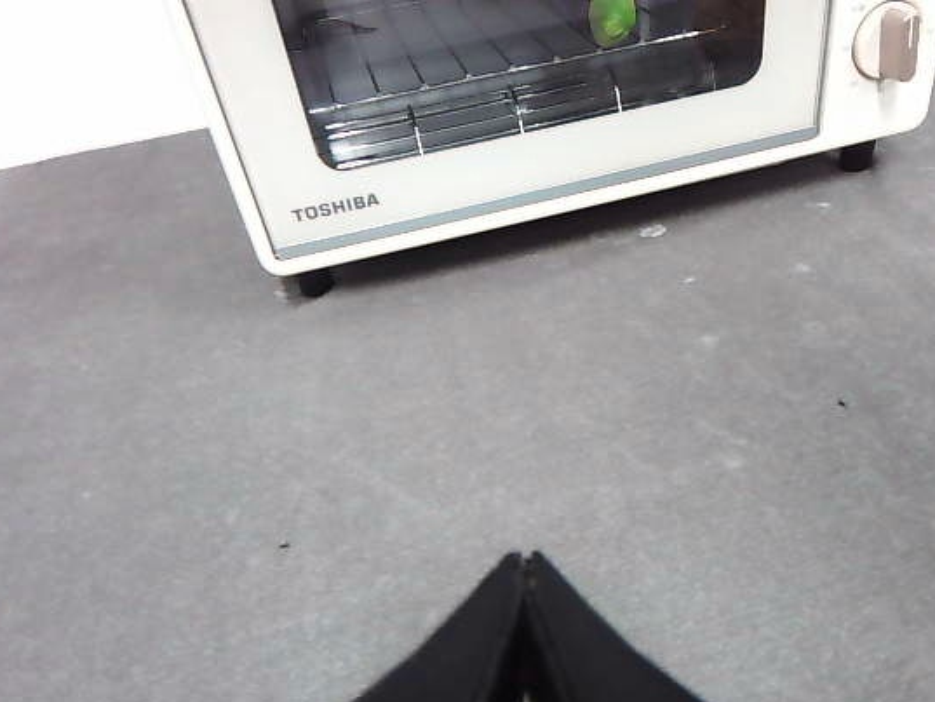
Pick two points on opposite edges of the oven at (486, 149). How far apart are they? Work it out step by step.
True span ~ 34.8 cm
Edge pixels: (218, 149), (873, 149)
Span in pixels = 873 - 218 = 655 px
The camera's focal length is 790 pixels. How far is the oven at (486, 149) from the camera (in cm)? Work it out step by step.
Distance = focal length * true span / span in pixels = 790 * 34.8 / 655 = 42.0 cm
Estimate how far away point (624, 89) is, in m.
0.390
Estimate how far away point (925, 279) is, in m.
0.368
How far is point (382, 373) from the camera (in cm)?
36.4
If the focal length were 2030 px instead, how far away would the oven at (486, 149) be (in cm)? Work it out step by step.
Distance = focal length * true span / span in pixels = 2030 * 34.8 / 655 = 107.9 cm
